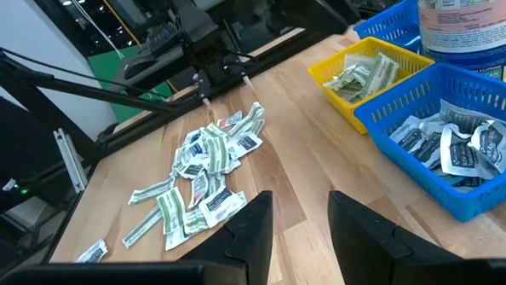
To tow the blue bin at [472, 90] further from the centre of the photo, which side of it should the rope be tied to, left or right? right
In the camera image, if the gripper moves a little to the left, is it moving away from or toward the white packet at [504, 149]? away from
